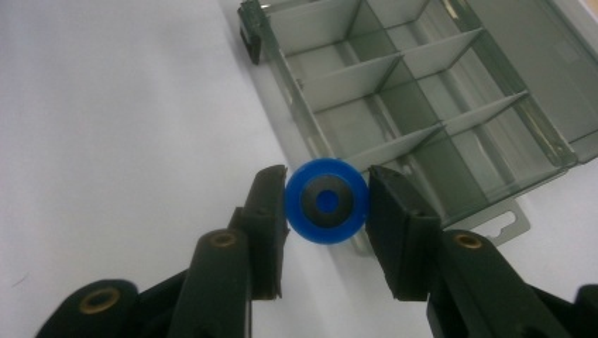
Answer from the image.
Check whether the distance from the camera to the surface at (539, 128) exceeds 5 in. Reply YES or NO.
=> YES
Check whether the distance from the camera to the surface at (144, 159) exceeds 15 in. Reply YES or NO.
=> NO
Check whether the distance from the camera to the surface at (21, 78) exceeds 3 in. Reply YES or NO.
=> YES
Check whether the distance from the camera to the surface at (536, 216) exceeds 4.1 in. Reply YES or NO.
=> YES
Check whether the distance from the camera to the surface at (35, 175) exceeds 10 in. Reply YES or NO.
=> NO
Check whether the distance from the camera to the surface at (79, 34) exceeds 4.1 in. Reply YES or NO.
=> YES
